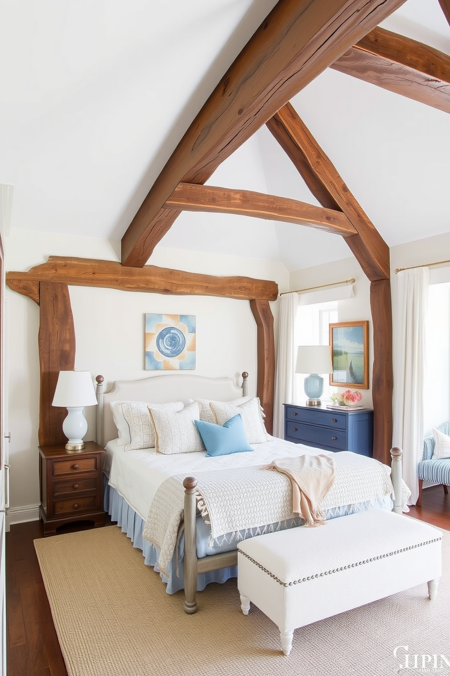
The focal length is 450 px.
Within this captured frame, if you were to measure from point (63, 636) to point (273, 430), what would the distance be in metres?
3.40

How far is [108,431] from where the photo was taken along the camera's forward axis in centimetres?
430

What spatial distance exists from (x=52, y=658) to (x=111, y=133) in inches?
116

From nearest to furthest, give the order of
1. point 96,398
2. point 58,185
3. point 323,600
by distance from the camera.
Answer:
point 323,600
point 58,185
point 96,398

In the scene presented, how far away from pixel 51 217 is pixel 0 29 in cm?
197

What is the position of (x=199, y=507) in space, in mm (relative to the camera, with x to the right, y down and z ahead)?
(-141, 949, 2533)

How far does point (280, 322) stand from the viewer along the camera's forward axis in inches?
216

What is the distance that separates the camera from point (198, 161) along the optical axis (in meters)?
2.79

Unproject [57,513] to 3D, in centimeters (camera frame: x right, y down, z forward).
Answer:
(-135, 142, 365)

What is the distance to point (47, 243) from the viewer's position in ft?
13.6

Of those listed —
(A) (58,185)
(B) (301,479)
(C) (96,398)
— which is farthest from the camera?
(C) (96,398)

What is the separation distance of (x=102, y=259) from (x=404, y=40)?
9.93 feet

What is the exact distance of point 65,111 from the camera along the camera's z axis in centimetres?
262

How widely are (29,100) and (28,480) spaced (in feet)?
10.0

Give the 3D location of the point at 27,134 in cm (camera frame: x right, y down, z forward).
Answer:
(-120, -124, 275)

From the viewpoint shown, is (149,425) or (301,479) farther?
(149,425)

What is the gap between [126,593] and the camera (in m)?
2.71

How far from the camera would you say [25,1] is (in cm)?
191

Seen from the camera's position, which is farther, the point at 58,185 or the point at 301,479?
the point at 58,185

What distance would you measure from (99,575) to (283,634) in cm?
135

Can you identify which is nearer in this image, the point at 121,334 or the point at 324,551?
the point at 324,551

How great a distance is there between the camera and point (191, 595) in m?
2.50

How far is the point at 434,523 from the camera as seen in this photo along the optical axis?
12.3 feet
